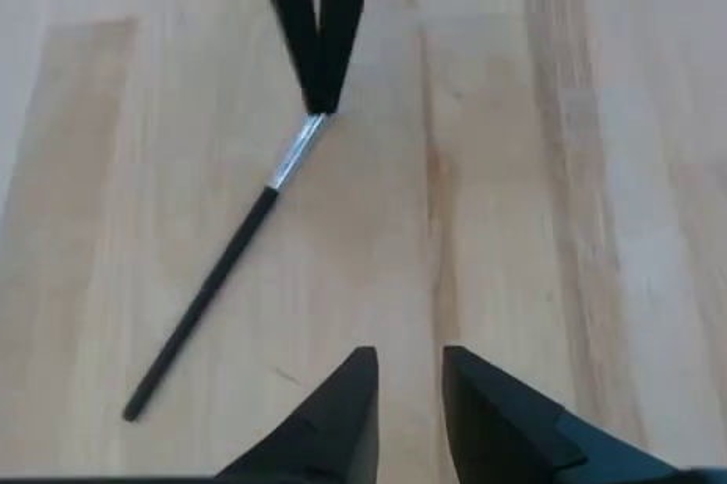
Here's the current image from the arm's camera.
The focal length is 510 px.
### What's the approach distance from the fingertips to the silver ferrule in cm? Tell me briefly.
13.6 cm in the pointing direction.

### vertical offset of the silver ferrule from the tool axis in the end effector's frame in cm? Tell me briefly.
Shift 3.7 cm up to line up.

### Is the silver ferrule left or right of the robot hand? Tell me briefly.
The silver ferrule? left.

